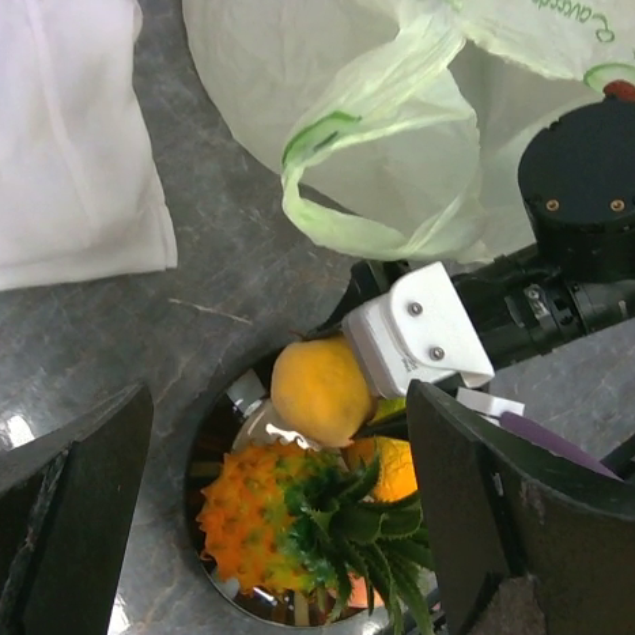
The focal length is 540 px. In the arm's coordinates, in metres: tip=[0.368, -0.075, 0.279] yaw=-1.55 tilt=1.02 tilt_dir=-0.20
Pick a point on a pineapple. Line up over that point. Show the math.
Pineapple: at (290, 522)
Where the gripper would land: (161, 386)
Error right in the image ≈ 0.059 m
Error up in the image ≈ -0.076 m
Image right, in the arm's axes = (cos(yaw), sin(yaw)) = (cos(-1.55), sin(-1.55)) = (0.021, -1.000)
Image up, in the arm's axes = (-sin(yaw), cos(yaw)) = (1.000, 0.021)
Move = error right · image right + error up · image up = 0.059 · (0.021, -1.000) + (-0.076) · (1.000, 0.021) = (-0.075, -0.061) m
Target = tip + move = (0.368, -0.075) + (-0.075, -0.061) = (0.293, -0.136) m
Distance to move = √((-0.075)² + (-0.061)²) = 0.097 m
Lined up before the move (within 0.02 m)? 0.097 ≥ 0.02, so no
